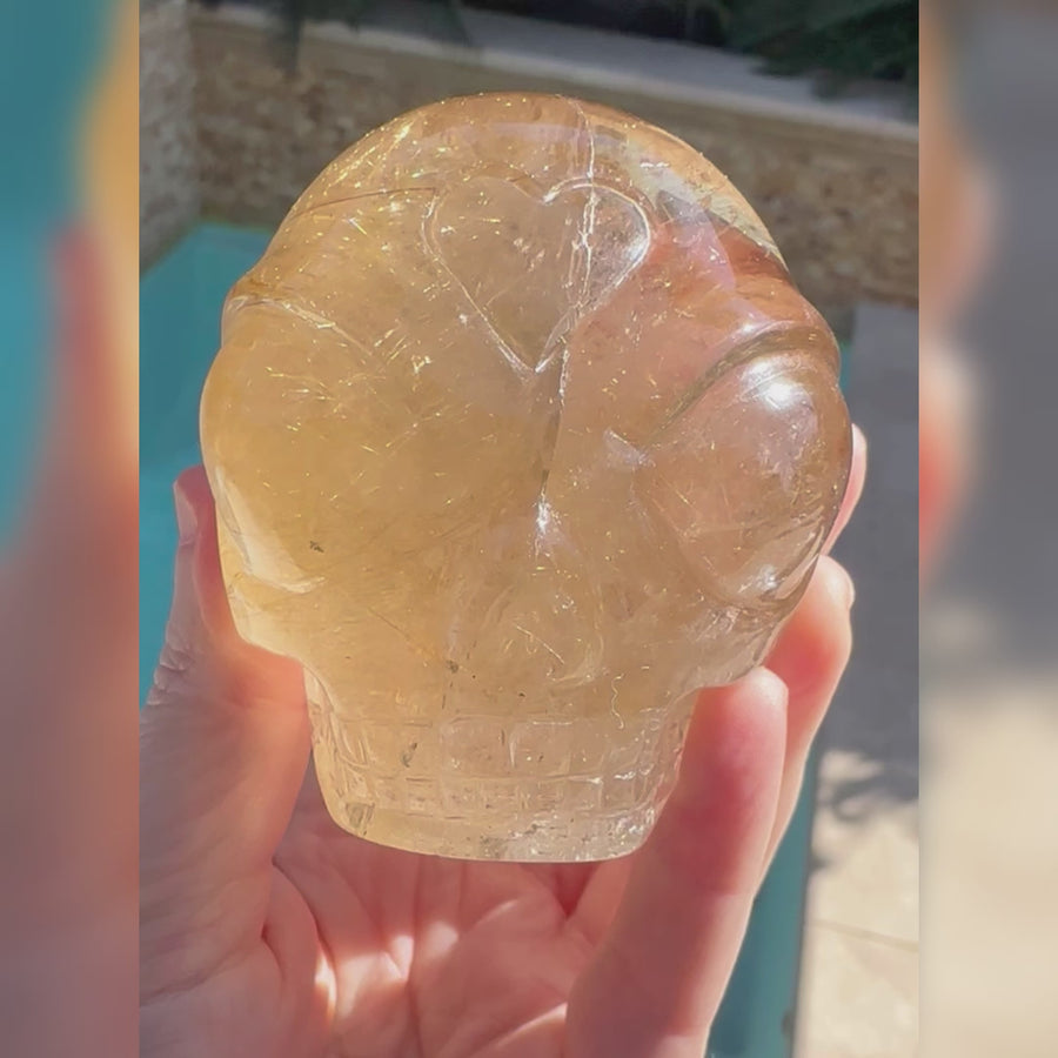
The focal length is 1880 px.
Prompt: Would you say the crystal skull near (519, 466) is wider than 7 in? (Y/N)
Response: N

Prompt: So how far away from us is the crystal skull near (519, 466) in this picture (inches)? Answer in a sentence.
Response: Along the camera's viewing axis, the crystal skull near (519, 466) is 9.1 in out.

